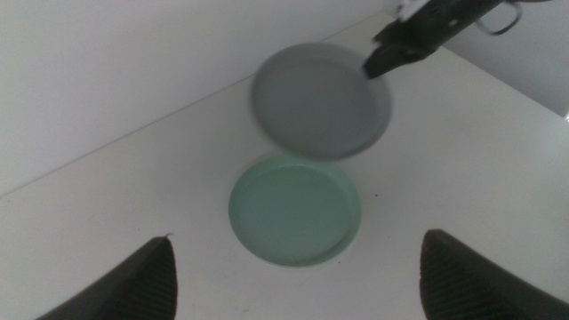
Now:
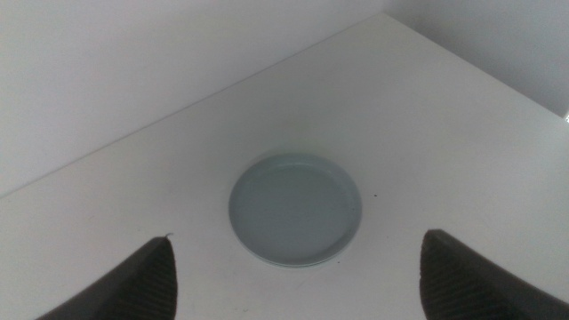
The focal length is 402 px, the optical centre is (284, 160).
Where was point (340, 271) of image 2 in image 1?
[341, 272]
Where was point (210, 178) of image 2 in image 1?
[210, 178]
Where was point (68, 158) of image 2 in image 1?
[68, 158]
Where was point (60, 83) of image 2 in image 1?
[59, 82]
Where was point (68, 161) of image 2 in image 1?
[67, 161]
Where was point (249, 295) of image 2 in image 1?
[249, 296]
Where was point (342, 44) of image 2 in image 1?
[343, 44]
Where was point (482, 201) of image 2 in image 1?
[483, 201]
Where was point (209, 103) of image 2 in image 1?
[209, 103]
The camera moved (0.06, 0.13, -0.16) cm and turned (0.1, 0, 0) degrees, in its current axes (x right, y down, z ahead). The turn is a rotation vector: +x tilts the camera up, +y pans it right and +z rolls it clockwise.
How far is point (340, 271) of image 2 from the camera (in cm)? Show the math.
Match in image 1: (341, 272)
Lens distortion: small
With the camera's turn undone = (341, 272) rotated by (-0.1, 0, 0) degrees = (341, 273)
Disparity in y = 273 - 271 = 2 px, too small to triangulate
Depth by eye ≈ 52.7 cm
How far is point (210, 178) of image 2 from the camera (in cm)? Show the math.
Match in image 1: (210, 178)
Lens distortion: small
With the camera's turn undone = (210, 178) rotated by (-0.1, 0, 0) degrees = (210, 179)
Disparity in y = 179 - 178 = 1 px, too small to triangulate
Depth by eye ≈ 63.5 cm
